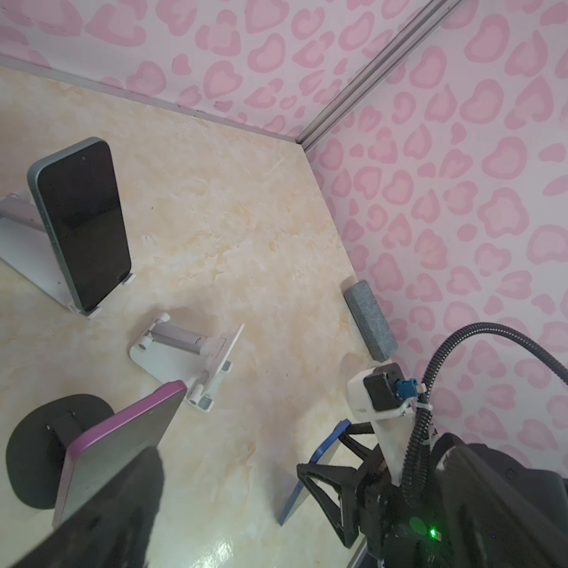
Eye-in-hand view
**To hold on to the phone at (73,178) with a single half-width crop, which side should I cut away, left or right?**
right

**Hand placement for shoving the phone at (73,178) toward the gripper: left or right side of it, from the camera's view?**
left

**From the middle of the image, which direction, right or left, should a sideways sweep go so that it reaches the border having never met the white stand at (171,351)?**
right

